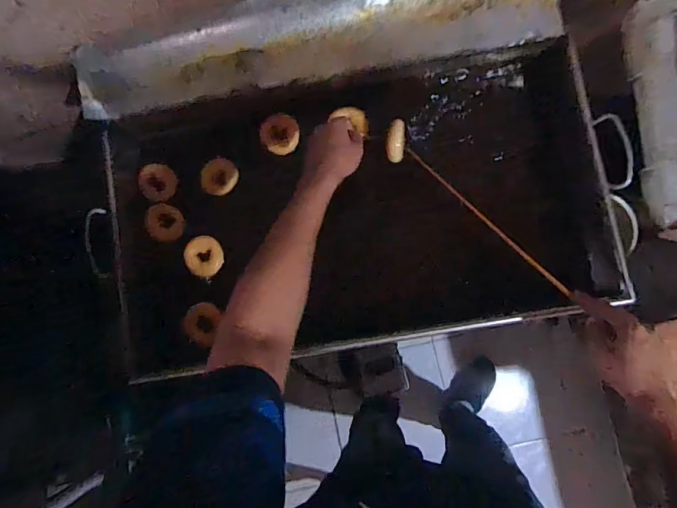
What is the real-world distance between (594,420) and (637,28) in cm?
124.5

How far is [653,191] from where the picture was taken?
2.599ft

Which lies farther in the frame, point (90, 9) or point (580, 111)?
point (580, 111)

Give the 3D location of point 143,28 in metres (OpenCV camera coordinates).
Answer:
(-0.321, -0.370, 0.707)

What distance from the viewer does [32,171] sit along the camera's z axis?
89.6 centimetres

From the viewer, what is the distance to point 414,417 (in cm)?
150.8

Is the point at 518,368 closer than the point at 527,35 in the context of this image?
No

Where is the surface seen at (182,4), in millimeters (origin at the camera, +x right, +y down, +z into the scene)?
(-249, -400, 689)

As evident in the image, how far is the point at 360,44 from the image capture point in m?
0.774

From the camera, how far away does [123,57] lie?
2.415ft

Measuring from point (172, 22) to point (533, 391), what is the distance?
1567 millimetres

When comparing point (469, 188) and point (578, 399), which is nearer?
point (469, 188)

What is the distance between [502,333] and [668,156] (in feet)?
3.116

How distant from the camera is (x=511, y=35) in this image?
0.758 m

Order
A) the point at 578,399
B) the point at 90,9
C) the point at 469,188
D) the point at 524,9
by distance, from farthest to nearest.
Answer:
the point at 578,399, the point at 469,188, the point at 524,9, the point at 90,9

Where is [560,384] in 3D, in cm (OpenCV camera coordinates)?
(79.1, 46.3, 153.0)

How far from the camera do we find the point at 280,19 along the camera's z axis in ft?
2.425

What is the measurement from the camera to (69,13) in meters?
0.658

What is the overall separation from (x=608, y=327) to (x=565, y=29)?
1.636 ft

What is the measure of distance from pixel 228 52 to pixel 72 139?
0.451 meters

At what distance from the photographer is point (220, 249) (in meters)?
0.840

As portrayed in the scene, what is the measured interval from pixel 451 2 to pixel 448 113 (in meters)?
0.186

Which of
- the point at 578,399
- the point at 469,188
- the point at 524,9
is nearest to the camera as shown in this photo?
the point at 524,9
